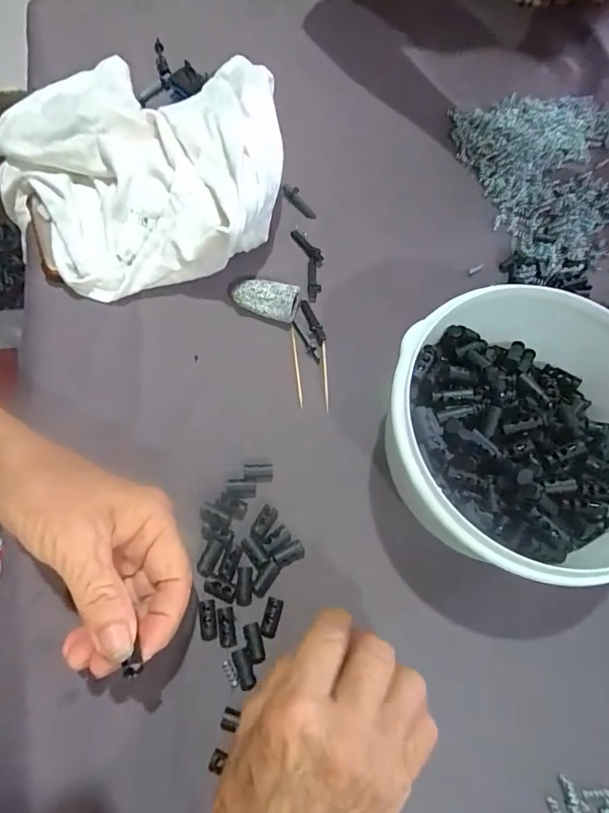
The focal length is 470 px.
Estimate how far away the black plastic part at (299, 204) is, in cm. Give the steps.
Opposite edges: (285, 184), (313, 219)
True size ≈ 3.7 cm
Apparent size = √((313 - 285)² + (219 - 184)²) = 45 px
Depth = focal length × true size / apparent size = 470 × 3.7 / 45 = 38.6 cm
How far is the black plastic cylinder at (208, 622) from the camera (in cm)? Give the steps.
Opposite edges: (206, 600), (209, 641)
True size ≈ 2.3 cm
Apparent size = √((209 - 206)² + (641 - 600)²) = 41 px
Depth = focal length × true size / apparent size = 470 × 2.3 / 41 = 26.4 cm
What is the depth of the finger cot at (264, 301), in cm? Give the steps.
Opposite edges: (230, 291), (297, 306)
True size ≈ 5.0 cm
Apparent size = √((297 - 230)² + (306 - 291)²) = 69 px
Depth = focal length × true size / apparent size = 470 × 5.0 / 69 = 34.1 cm
